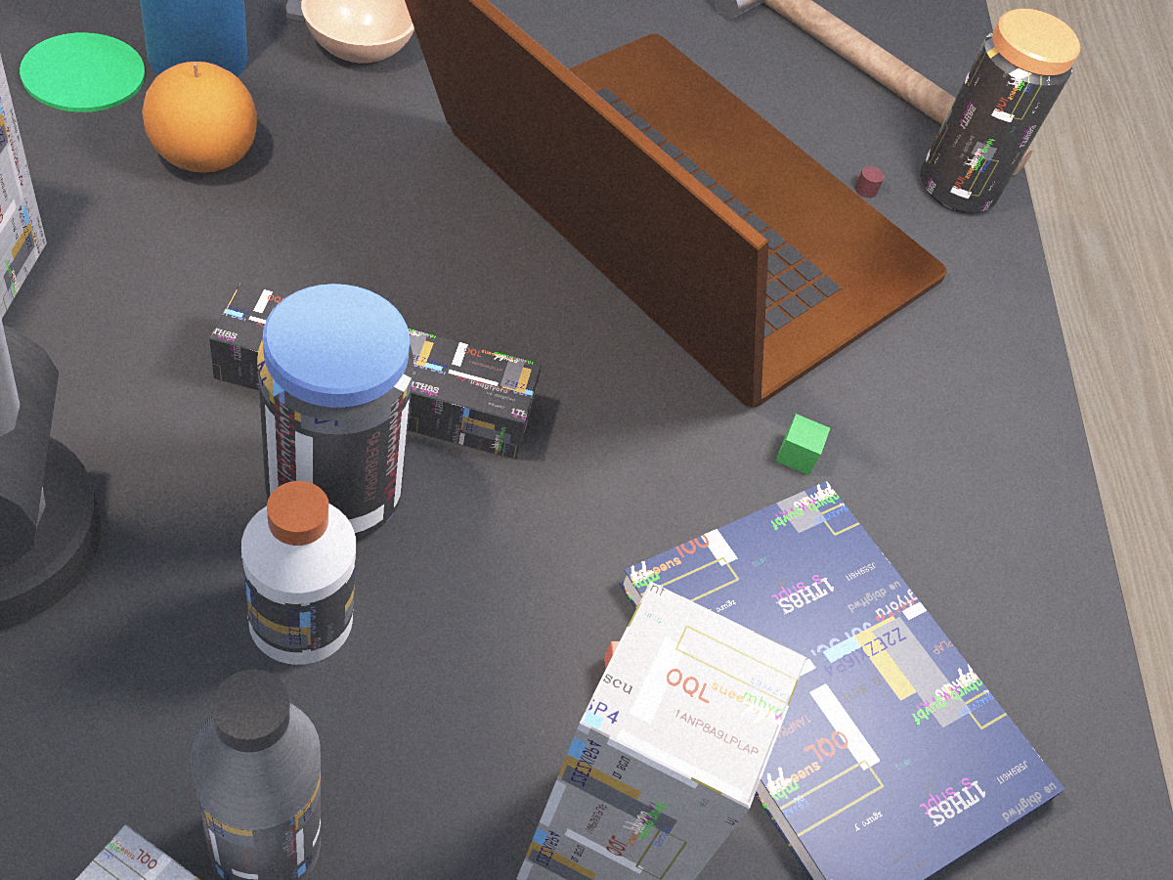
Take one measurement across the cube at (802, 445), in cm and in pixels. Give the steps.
Real span ≈ 3.4 cm
Opposite edges: (793, 467), (813, 420)
Span in pixels = √((813 - 793)² + (467 - 420)²) = 51 px
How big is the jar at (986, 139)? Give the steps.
Real span ≈ 15.9 cm
Opposite edges: (952, 208), (1049, 15)
Span in pixels = √((1049 - 952)² + (208 - 15)²) = 216 px
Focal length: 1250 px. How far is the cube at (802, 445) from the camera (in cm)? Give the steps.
Distance = focal length · real span / span in pixels = 1250 · 3.4 / 51 = 83.3 cm
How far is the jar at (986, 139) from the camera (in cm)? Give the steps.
Distance = focal length · real span / span in pixels = 1250 · 15.9 / 216 = 92.0 cm
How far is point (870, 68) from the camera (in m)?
1.097
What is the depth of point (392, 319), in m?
0.661
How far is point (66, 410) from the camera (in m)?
0.765
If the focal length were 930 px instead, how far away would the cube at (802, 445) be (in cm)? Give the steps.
Distance = focal length · real span / span in pixels = 930 · 3.4 / 51 = 62.0 cm
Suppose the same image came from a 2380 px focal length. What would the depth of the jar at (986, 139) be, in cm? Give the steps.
Distance = focal length · real span / span in pixels = 2380 · 15.9 / 216 = 175.2 cm
